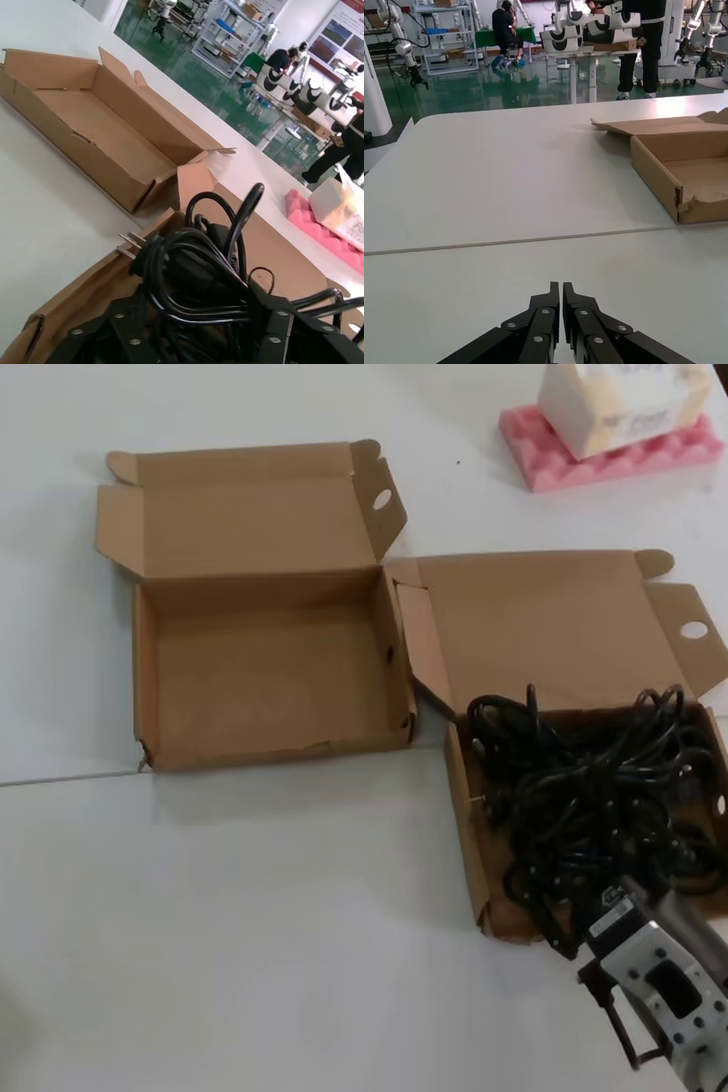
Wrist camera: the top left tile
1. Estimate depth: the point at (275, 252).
Roughly 44.1 centimeters.
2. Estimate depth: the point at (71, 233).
Roughly 28.1 centimeters.
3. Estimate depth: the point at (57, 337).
Roughly 19.8 centimeters.
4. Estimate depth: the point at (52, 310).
Roughly 16.6 centimeters.
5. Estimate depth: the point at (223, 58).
Roughly 605.8 centimeters.
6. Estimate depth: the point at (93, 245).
Roughly 28.4 centimeters.
